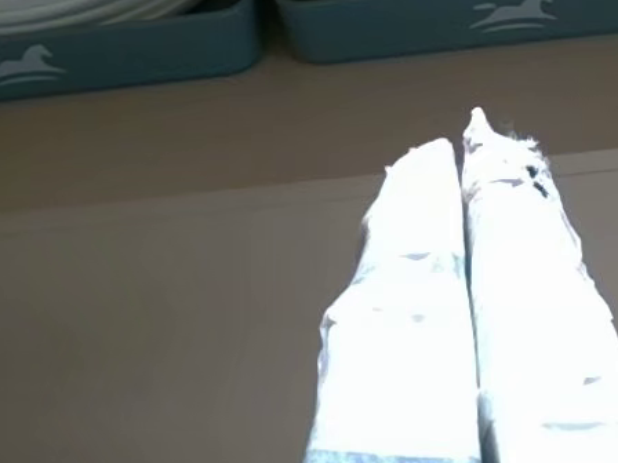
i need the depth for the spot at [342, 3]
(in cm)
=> The spot at [342, 3] is at a depth of 43.3 cm.
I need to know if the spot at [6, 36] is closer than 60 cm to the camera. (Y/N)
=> Y
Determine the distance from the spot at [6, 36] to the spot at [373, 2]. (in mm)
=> The distance of the spot at [6, 36] from the spot at [373, 2] is about 188 mm.
